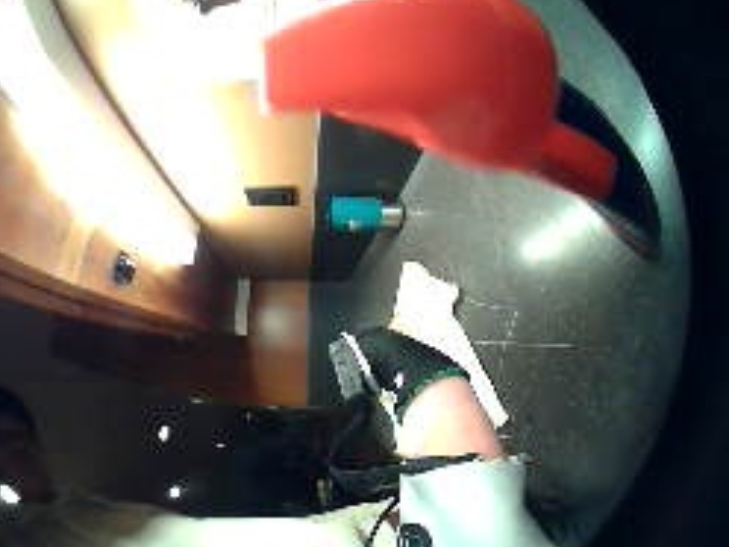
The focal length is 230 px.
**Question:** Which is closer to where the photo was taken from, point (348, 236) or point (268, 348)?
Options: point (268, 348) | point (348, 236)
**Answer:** point (348, 236)

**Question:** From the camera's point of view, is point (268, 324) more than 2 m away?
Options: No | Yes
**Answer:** No

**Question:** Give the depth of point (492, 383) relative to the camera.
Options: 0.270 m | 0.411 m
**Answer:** 0.270 m

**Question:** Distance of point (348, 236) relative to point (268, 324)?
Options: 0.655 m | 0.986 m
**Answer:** 0.655 m

